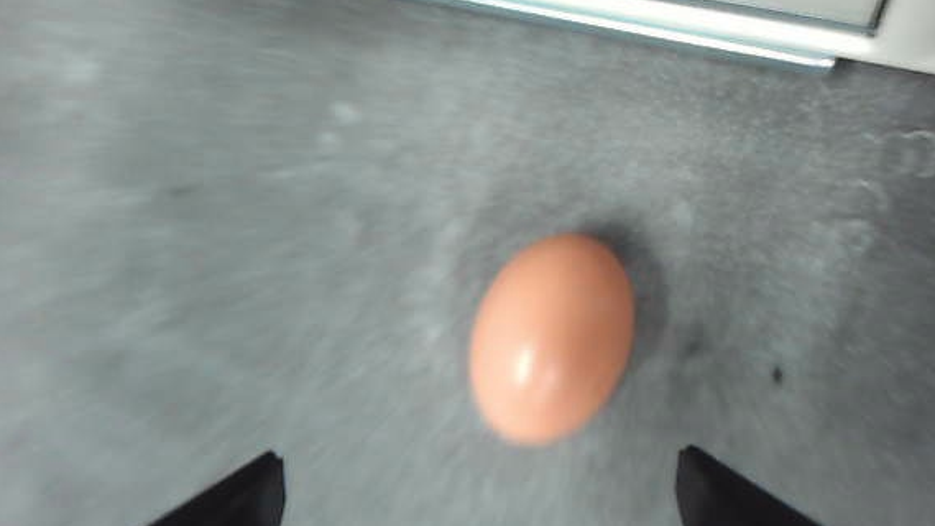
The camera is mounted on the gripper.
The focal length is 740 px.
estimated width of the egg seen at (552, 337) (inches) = 1.8
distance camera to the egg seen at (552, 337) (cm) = 19.2
